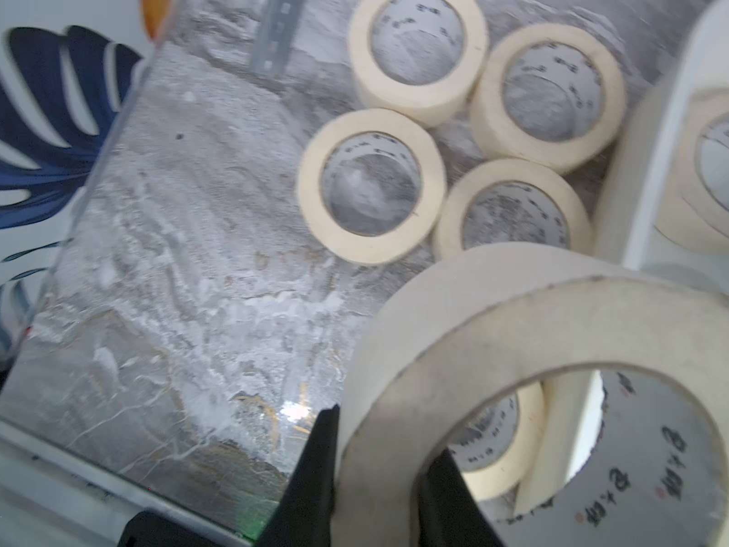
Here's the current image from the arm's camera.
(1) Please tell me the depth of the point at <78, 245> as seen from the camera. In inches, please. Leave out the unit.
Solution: 11.3
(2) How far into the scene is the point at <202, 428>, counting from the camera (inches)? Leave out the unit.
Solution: 10.4
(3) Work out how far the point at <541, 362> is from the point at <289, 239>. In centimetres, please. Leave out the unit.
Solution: 23.8
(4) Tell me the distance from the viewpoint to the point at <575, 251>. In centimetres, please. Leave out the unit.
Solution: 21.8
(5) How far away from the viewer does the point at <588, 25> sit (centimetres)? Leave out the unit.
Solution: 26.8
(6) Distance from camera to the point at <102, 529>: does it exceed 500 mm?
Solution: No.
